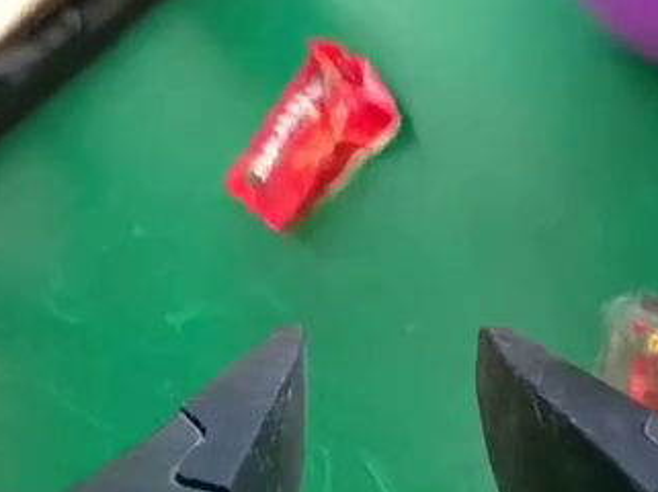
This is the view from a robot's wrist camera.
(1) How far does the red pack at 333,124 sit from the gripper fingertips (centimeters)?
Solution: Estimated at 17.7 centimetres.
